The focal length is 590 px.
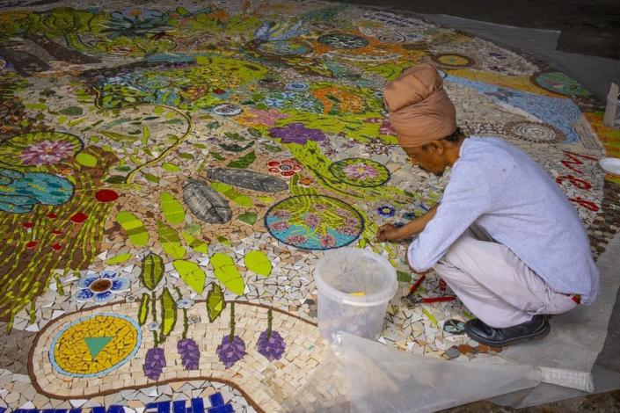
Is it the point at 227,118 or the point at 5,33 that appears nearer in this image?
the point at 227,118

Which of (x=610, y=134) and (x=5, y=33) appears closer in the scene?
(x=610, y=134)

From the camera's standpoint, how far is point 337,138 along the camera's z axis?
141 inches

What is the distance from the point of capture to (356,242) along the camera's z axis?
2715 millimetres

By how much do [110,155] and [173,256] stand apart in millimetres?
972

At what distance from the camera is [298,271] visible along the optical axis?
8.28 feet

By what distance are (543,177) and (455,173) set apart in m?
0.32

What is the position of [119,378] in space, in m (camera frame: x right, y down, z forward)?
(-0.64, 0.57, 1.98)

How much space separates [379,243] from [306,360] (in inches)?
31.3

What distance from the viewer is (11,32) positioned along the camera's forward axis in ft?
16.1

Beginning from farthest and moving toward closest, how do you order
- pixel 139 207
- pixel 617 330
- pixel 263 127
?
pixel 263 127 > pixel 139 207 > pixel 617 330

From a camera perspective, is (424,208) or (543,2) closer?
(424,208)

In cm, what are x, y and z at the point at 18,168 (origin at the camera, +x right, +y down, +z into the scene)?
(-149, -20, 305)

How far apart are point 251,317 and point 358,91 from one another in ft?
7.89

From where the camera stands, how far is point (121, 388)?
1.94 meters

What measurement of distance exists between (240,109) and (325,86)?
761 mm

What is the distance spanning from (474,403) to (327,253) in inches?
28.5

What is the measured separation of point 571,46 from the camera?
226 inches

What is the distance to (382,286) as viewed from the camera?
2.18 meters

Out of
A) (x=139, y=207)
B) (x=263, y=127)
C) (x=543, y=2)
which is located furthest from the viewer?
(x=543, y=2)

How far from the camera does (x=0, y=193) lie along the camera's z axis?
2846 millimetres

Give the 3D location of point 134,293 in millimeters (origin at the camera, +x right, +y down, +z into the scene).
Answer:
(-687, 340, 2332)

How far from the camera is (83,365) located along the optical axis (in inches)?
79.0
